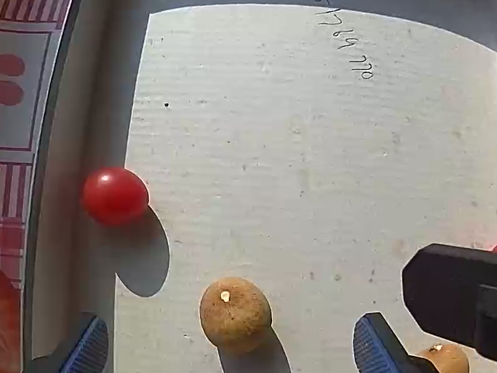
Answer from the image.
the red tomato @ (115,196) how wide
around 2.5 cm
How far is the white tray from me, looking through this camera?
around 15.9 cm
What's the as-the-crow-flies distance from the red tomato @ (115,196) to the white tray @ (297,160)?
around 7.2 cm
